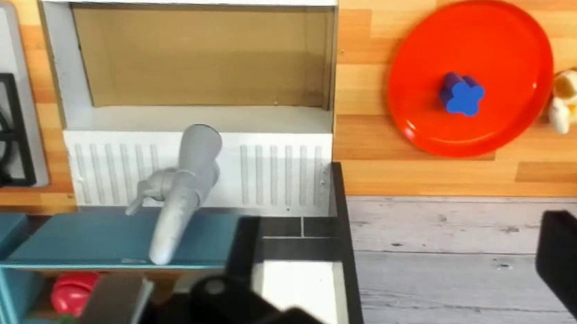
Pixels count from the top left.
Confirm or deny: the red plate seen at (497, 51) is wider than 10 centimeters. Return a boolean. True
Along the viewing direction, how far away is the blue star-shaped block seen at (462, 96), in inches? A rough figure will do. 22 inches
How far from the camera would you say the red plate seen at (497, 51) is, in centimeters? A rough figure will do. 57 centimeters
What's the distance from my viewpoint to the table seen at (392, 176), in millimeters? 643 millimeters
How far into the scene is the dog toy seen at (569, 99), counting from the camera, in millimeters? 578 millimeters
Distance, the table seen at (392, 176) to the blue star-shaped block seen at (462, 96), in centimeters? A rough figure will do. 14 centimeters
